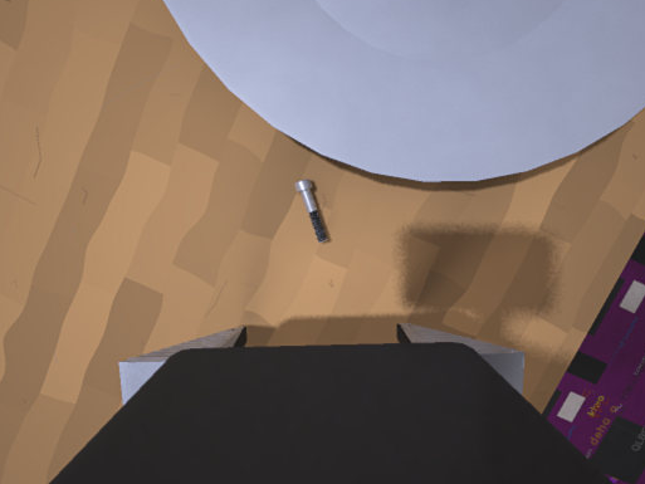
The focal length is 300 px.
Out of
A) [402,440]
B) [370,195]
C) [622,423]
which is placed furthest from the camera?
[622,423]

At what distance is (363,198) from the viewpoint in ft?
0.459

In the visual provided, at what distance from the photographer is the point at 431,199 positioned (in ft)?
0.460

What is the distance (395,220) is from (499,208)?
2.03 inches

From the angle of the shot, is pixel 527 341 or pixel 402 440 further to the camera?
pixel 527 341

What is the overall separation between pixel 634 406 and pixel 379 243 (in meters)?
1.284

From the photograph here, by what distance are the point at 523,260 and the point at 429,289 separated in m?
0.049

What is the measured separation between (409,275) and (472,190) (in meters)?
0.051

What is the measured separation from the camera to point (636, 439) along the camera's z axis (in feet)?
2.934

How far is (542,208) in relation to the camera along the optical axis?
0.463 feet

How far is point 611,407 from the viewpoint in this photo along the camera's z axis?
0.878 meters

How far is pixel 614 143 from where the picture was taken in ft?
0.449

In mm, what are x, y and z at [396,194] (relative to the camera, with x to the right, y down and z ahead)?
(40, -23, 140)

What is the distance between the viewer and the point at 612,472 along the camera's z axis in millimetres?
910

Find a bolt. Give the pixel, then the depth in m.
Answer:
(311,208), 0.134 m

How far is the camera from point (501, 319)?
14.9 cm

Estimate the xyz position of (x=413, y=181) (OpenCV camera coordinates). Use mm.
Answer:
(48, -29, 139)

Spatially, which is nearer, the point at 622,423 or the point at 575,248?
the point at 575,248
